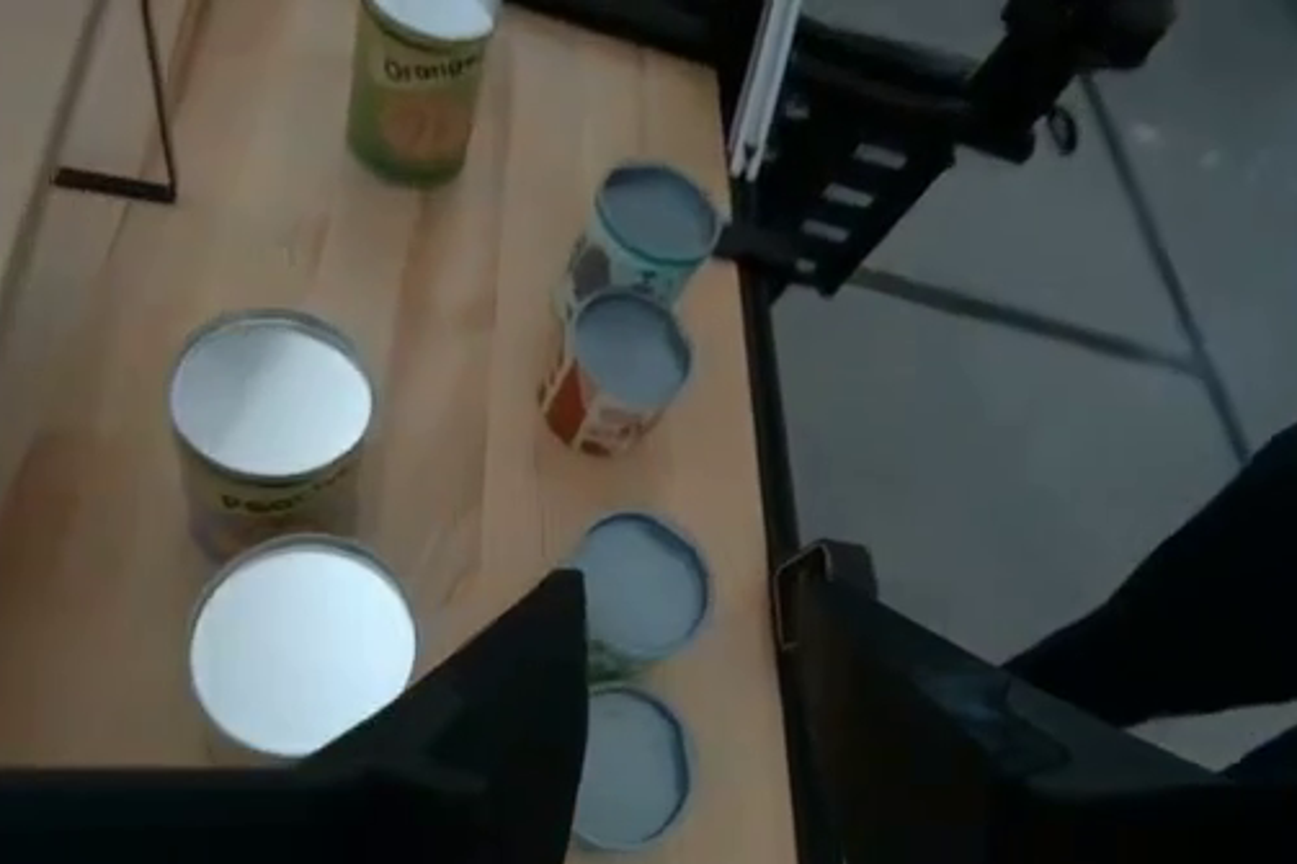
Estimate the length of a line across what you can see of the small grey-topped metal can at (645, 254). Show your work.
Actual size: about 5.4 cm
Endpoints: (587, 227), (690, 275)
Size in the image = sqrt((690 - 587)^2 + (275 - 227)^2) = 114 px
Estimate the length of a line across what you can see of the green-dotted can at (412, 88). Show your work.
Actual size: about 6.2 cm
Endpoints: (354, 82), (477, 95)
Size in the image = sqrt((477 - 354)^2 + (95 - 82)^2) = 124 px
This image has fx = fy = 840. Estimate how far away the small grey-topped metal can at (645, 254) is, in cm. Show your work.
Distance from the camera = focal length * actual size / size in the image = 840 * 5.4 / 114 = 39.8 cm
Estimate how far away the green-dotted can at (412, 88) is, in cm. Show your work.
Distance from the camera = focal length * actual size / size in the image = 840 * 6.2 / 124 = 42.0 cm
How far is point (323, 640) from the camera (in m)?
0.25
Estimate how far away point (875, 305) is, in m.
1.81
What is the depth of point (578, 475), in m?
0.42
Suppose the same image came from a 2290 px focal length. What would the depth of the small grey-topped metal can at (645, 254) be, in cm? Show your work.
Distance from the camera = focal length * actual size / size in the image = 2290 * 5.4 / 114 = 108.5 cm
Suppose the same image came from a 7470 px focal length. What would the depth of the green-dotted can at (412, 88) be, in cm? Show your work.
Distance from the camera = focal length * actual size / size in the image = 7470 * 6.2 / 124 = 373.5 cm
